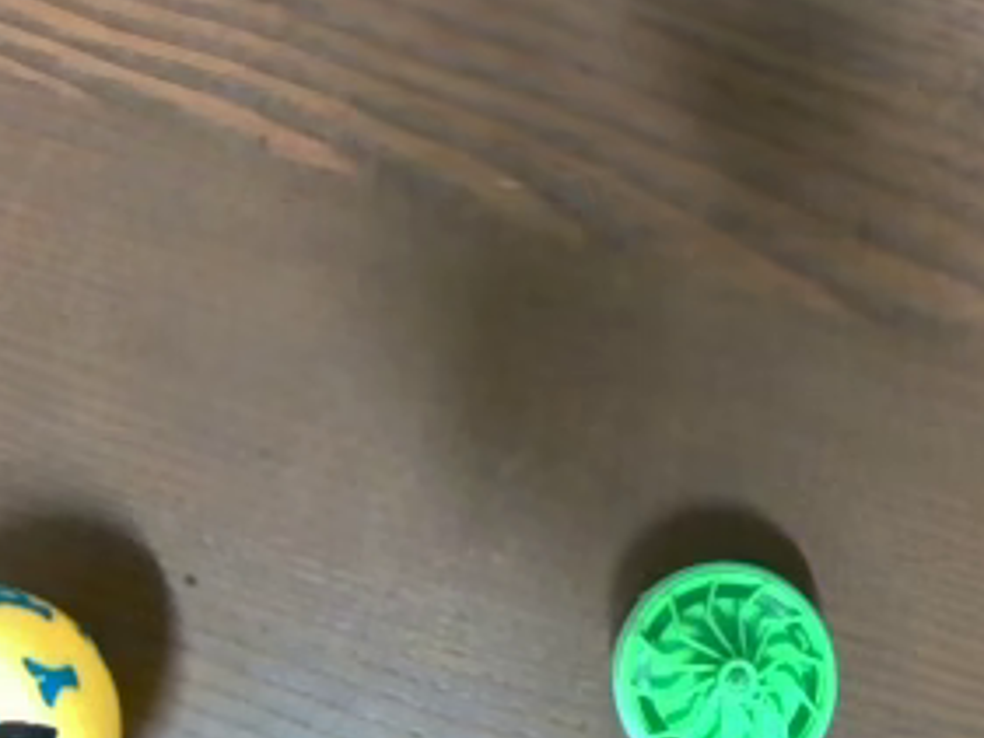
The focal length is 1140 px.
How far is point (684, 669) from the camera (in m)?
0.257
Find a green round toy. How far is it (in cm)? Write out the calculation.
Position in the image: (726, 666)
Opposite edges: (614, 678), (835, 678)
Span in pixels = 835 − 614 = 221 px
Physical span ≈ 5.0 cm
Depth = focal length × physical span ÷ span in pixels = 1140 × 5.0 ÷ 221 = 25.8 cm
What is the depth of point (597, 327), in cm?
29.9
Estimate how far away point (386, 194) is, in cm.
30.2
